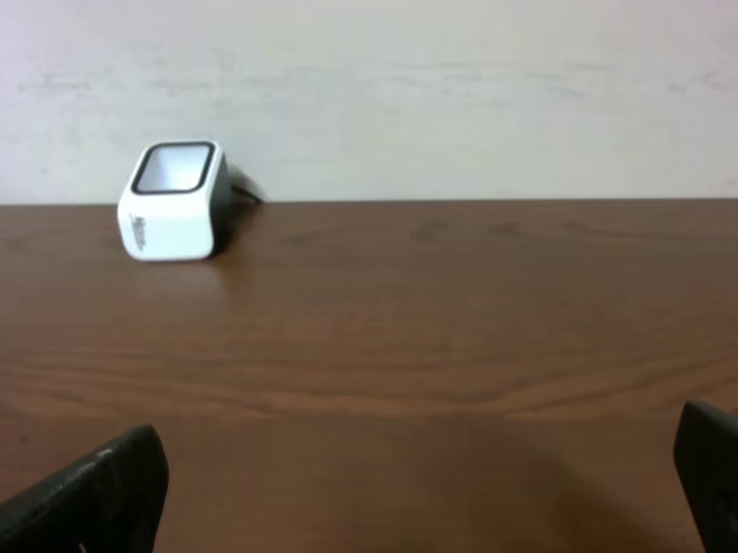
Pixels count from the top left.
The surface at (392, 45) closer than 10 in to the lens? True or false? false
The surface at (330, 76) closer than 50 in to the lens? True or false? true
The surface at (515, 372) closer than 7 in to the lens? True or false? false
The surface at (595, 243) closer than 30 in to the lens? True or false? true
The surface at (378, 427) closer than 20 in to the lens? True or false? true
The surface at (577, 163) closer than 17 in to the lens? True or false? false
